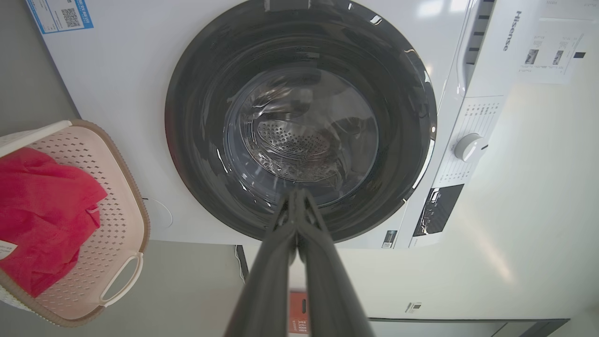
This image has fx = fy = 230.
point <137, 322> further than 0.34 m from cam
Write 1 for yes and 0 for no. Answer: 1
